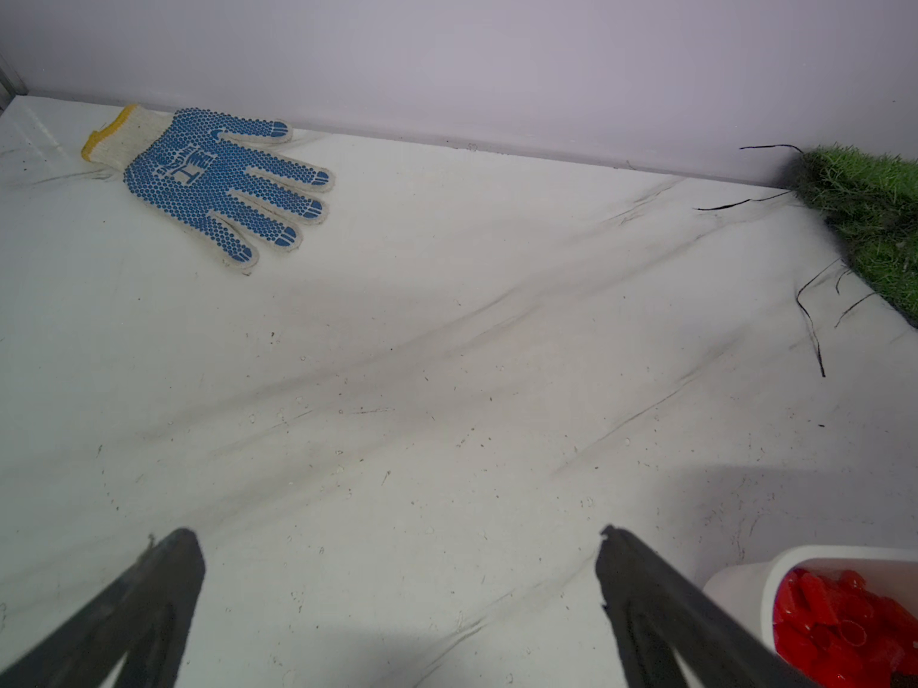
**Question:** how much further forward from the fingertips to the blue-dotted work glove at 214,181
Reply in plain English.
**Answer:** Still 32.1 centimeters.

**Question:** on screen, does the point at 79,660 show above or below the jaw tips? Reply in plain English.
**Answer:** In the image, the point at 79,660 is below the jaw tips.

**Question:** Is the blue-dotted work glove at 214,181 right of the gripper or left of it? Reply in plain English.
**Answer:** Left, as far as I can tell.

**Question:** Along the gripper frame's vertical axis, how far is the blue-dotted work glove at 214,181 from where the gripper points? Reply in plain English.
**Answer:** 3.0 centimeters up relative to the gripper axis.

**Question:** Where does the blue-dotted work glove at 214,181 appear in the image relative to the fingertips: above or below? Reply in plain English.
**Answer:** The blue-dotted work glove at 214,181 appears above the fingertips in the image.

